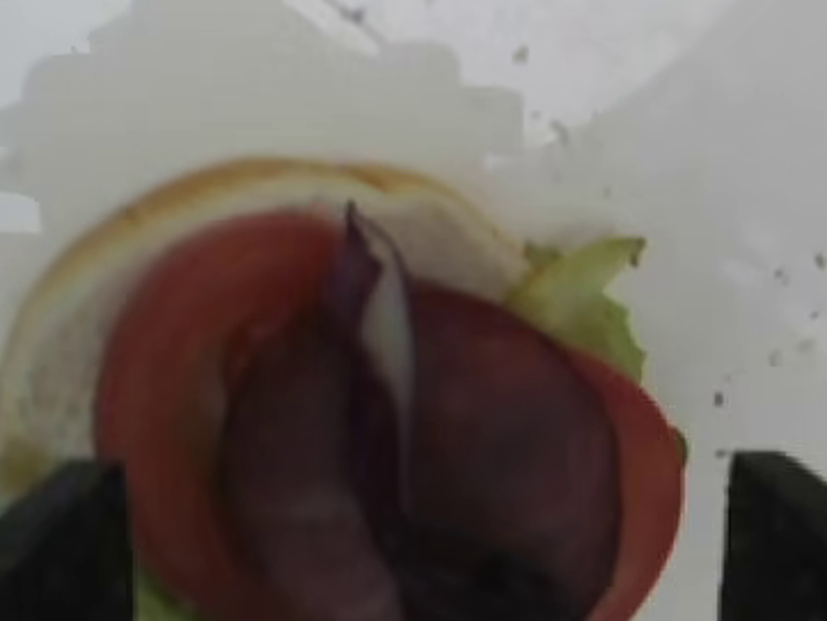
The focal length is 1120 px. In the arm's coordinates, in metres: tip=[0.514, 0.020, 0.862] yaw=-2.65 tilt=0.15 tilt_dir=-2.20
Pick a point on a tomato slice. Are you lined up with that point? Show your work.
Tomato slice: at (232, 283)
Where the gripper would land: (410, 466)
Gap right in the picture ≈ -0.021 m
Gap up in the picture ≈ 0.016 m
Picture right, in the arm's axes = (cos(yaw), sin(yaw)) = (cos(-2.65), sin(-2.65)) = (-0.882, -0.472)
Picture up, in the arm's axes = (-sin(yaw), cos(yaw)) = (0.472, -0.882)
Move = gap right * picture right + gap up * picture up = -0.021 * (-0.882, -0.472) + 0.016 * (0.472, -0.882) = (0.026, -0.004) m
Goal = tip + move = (0.514, 0.020) + (0.026, -0.004) = (0.540, 0.016) m
Length of the move = sqrt(0.026^2 + (-0.004)^2) = 0.026 m
Lined up (within 0.02 m)? 0.026 >= 0.02, so no
